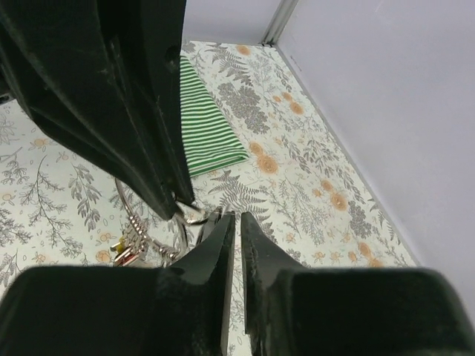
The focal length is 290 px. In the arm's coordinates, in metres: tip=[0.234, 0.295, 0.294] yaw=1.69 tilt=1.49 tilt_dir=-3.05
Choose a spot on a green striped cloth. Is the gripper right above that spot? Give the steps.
Green striped cloth: at (213, 147)
Going straight down, the gripper lands at: (156, 314)
Gap right in the picture ≈ 0.054 m
Gap up in the picture ≈ 0.284 m
Picture right, in the arm's axes = (cos(yaw), sin(yaw)) = (cos(1.69), sin(1.69)) = (-0.119, 0.993)
Picture up, in the arm's axes = (-sin(yaw), cos(yaw)) = (-0.993, -0.119)
Move = gap right * picture right + gap up * picture up = 0.054 * (-0.119, 0.993) + 0.284 * (-0.993, -0.119) = (-0.288, 0.020) m
Target = tip + move = (0.234, 0.295) + (-0.288, 0.020) = (-0.054, 0.315) m
Length of the move = sqrt((-0.288)^2 + 0.020^2) = 0.289 m
Lined up (within 0.02 m)? 0.289 >= 0.02, so no
